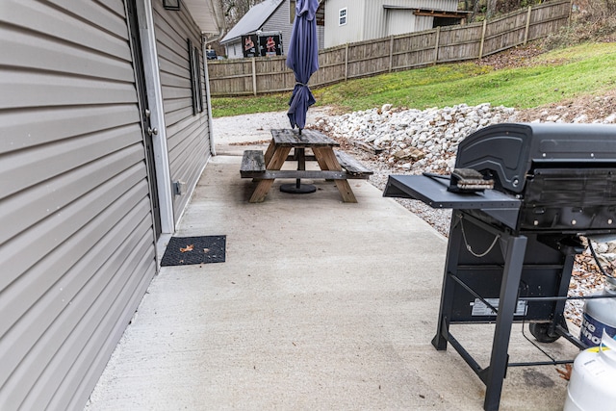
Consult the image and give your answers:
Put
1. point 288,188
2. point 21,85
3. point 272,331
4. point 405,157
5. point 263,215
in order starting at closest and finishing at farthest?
1. point 21,85
2. point 272,331
3. point 263,215
4. point 288,188
5. point 405,157

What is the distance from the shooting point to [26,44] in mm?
1413

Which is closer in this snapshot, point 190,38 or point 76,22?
point 76,22

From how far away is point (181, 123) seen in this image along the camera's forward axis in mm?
4895

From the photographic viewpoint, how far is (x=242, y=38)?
76.3 ft

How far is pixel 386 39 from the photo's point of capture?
16.0m

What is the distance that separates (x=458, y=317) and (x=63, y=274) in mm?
1988

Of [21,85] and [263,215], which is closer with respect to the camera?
[21,85]

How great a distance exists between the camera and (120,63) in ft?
8.16

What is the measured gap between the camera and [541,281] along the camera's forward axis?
2111mm

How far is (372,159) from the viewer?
26.6ft

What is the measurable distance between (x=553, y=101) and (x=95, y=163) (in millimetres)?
8051

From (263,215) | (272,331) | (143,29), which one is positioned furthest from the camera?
(263,215)

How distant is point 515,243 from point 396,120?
8362mm

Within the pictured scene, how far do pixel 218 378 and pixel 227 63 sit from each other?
1693cm

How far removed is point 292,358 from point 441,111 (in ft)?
26.2

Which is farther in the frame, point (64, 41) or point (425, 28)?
point (425, 28)

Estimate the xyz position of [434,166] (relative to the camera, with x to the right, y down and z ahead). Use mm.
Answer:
(2216, -674, 6707)

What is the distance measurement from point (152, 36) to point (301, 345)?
9.76 ft

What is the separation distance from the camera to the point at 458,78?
13578mm

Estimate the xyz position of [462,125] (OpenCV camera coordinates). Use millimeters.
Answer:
(3120, -1613, 7738)

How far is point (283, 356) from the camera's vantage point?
2.14m

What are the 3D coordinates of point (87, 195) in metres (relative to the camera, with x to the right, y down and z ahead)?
(-1.09, -0.05, 1.88)
